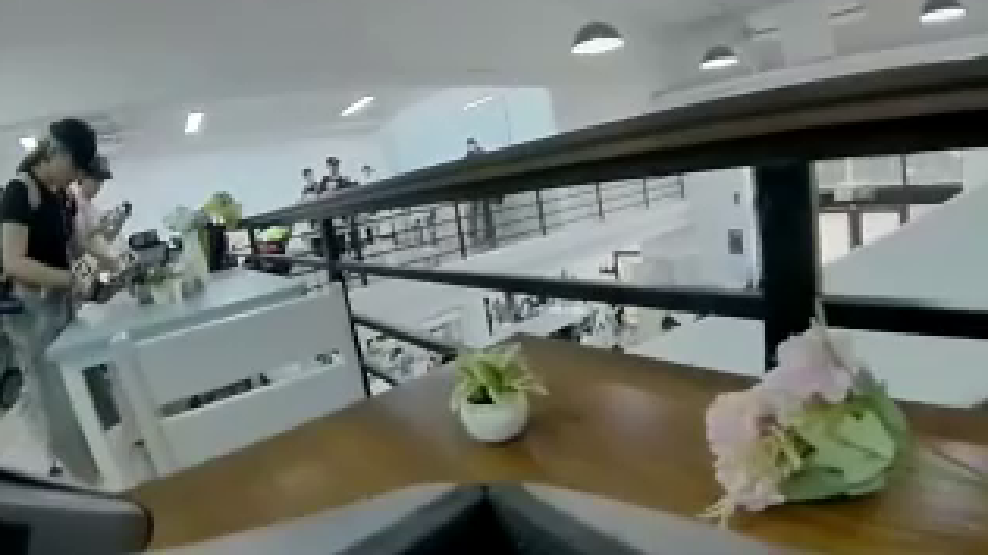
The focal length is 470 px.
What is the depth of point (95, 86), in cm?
307.1
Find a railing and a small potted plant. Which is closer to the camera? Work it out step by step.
Railing: at (848, 117), depth ≈ 36.5 cm
Small potted plant: at (490, 380), depth ≈ 41.0 cm
Compare the depths: 36.5 < 41.0
Closer: railing
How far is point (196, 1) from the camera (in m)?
3.32
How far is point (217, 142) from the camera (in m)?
4.76
